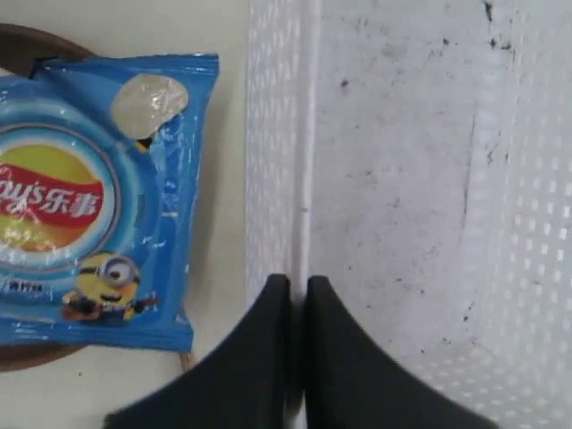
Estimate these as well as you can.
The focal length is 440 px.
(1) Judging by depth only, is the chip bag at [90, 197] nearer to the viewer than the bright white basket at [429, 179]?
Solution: yes
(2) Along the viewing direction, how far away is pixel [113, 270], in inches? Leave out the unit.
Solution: 7.1
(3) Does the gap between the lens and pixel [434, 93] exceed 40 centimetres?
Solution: no
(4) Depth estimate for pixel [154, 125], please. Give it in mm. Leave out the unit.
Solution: 187
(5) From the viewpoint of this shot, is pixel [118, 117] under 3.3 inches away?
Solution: no
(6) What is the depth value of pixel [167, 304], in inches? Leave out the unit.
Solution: 7.6
